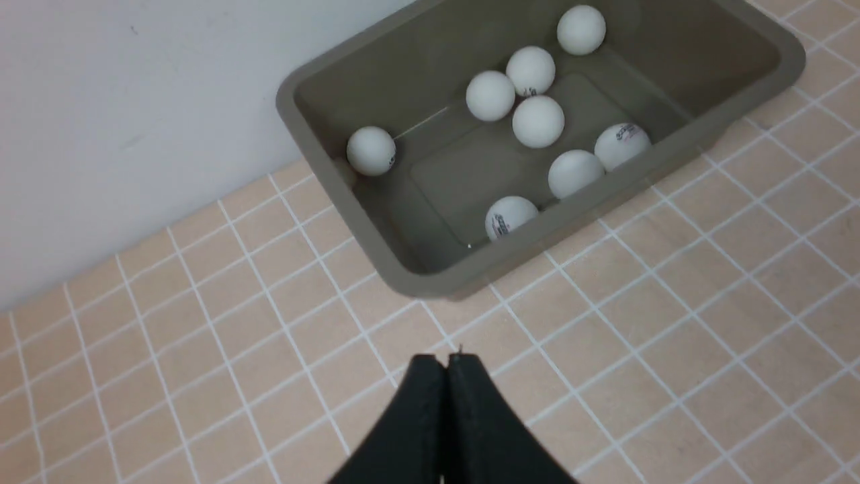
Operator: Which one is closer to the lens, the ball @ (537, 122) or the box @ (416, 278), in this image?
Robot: the box
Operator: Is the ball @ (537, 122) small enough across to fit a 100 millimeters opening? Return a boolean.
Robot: true
